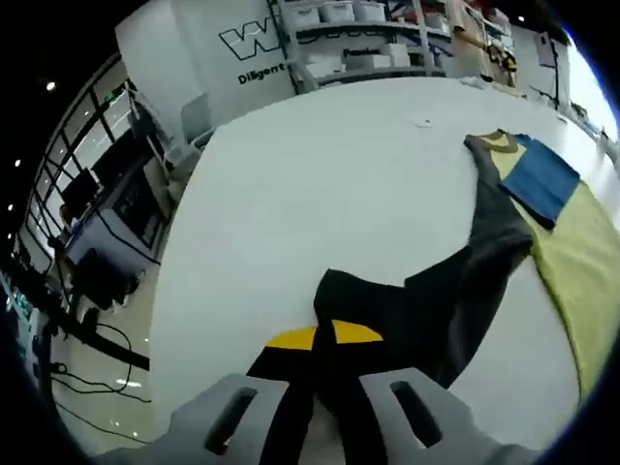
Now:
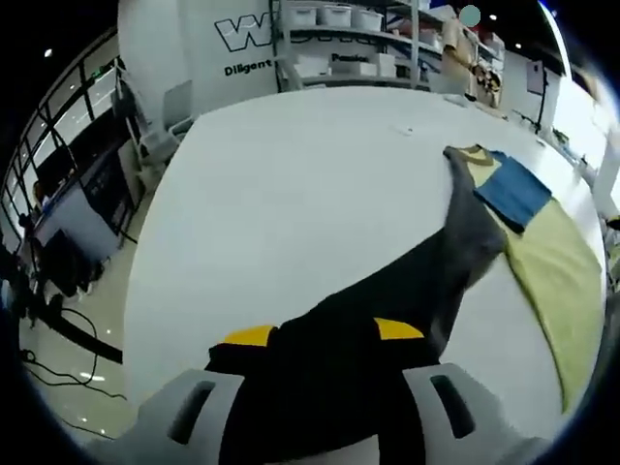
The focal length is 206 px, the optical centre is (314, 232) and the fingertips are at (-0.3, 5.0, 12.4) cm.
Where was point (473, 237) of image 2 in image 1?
[500, 239]
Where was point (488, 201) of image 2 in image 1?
[515, 195]
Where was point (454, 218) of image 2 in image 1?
[481, 217]
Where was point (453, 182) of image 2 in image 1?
[477, 175]
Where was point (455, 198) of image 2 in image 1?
[481, 193]
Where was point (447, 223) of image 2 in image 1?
[474, 223]
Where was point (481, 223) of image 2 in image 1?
[509, 221]
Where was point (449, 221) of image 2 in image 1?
[476, 221]
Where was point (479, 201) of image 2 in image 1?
[505, 194]
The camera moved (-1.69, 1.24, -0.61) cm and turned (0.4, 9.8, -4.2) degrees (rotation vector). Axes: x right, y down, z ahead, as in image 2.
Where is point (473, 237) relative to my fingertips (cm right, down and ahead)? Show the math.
Match in image 1: (500, 239)
Lens distortion: too large to triangulate
Depth by eye ≈ 15.2 cm
Right of the camera ≈ 15.0 cm
Down from the camera ≈ 0.5 cm
Offset = (right, down, depth) − fingertips = (15.0, 0.5, 15.2) − (-0.3, 5.0, 12.4) = (15.3, -4.5, 2.8) cm
Between the fingers? no
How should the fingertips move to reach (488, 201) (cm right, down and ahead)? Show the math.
Match in image 1: (515, 195)
Lens distortion: too large to triangulate
Depth by eye ≈ 18.2 cm
Right of the camera ≈ 21.2 cm
Down from the camera ≈ -3.7 cm
Offset = (right, down, depth) − fingertips = (21.2, -3.7, 18.2) − (-0.3, 5.0, 12.4) = (21.5, -8.7, 5.8) cm
Between the fingers? no
